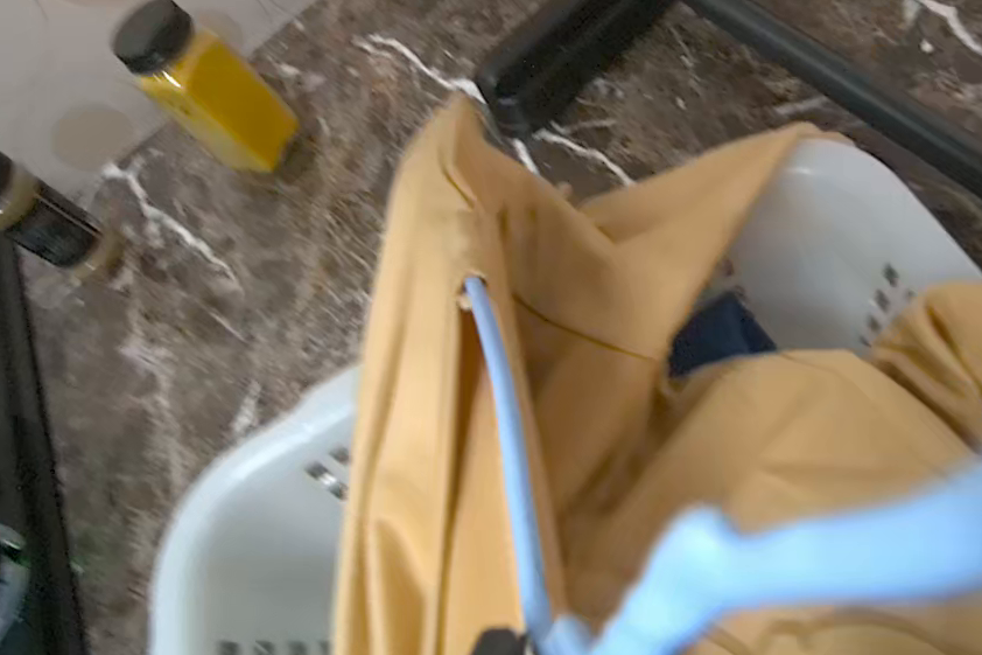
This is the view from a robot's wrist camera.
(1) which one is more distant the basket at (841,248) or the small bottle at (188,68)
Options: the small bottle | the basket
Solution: the small bottle
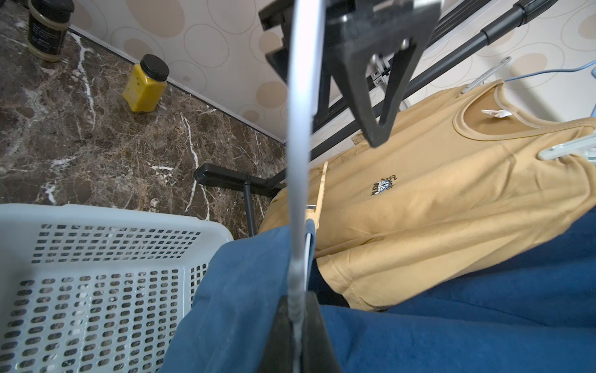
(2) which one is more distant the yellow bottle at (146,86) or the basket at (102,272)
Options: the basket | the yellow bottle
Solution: the yellow bottle
